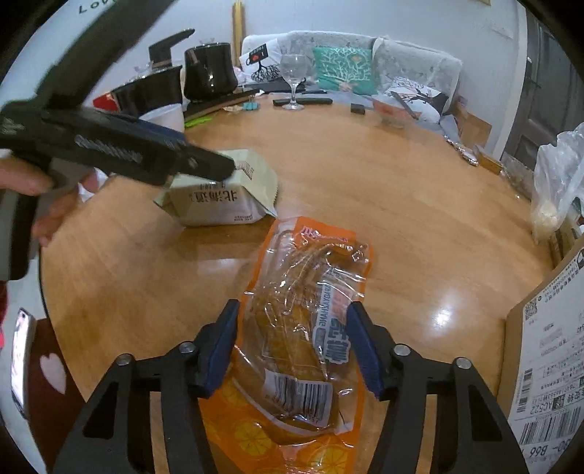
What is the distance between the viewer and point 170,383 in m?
0.053

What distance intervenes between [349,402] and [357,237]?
12.2 centimetres

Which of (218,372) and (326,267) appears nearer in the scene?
(218,372)

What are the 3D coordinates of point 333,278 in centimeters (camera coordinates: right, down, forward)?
(2.7, 1.9, 14.1)

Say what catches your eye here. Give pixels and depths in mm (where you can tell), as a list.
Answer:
- black kettle (210, 71): 374 mm
- cardboard box (548, 346)
- beige packet (223, 204): 167 mm
- wine glass (293, 78)

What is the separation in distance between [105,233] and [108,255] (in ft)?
0.131

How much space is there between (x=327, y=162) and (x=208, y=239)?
0.173 metres

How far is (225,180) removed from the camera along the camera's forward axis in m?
0.147

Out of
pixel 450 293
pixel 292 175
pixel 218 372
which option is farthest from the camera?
pixel 292 175

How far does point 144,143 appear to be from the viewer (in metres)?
0.076

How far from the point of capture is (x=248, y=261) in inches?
6.28

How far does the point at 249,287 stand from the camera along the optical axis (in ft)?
0.453

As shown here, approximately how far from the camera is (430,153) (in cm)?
31.8

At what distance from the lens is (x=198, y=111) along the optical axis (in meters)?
0.400

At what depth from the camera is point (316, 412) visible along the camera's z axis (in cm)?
9.0

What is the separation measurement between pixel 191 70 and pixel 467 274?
60.3cm

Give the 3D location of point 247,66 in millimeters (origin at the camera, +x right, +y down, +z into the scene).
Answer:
(-361, -1498, 1376)

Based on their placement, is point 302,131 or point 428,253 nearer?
point 428,253
